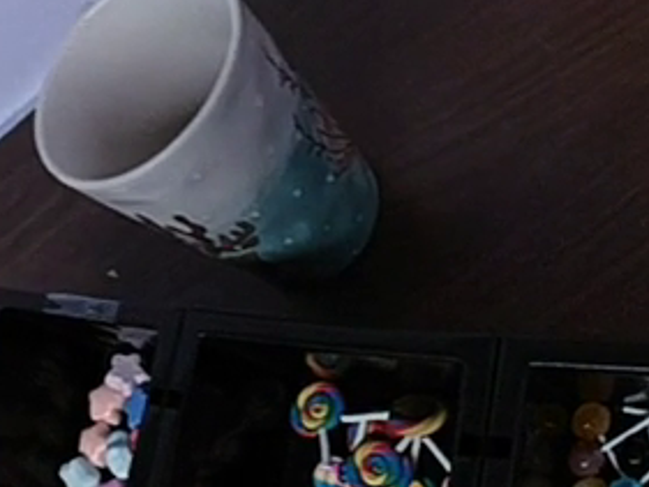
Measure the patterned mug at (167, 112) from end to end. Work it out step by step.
Real size ≈ 13.1 cm
Endpoints: (89, 11), (286, 268)
Size in pixels = √((286 − 89)² + (268 − 11)²) = 324 px
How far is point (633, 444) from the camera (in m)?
0.260
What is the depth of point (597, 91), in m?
0.344
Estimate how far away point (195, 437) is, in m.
0.270
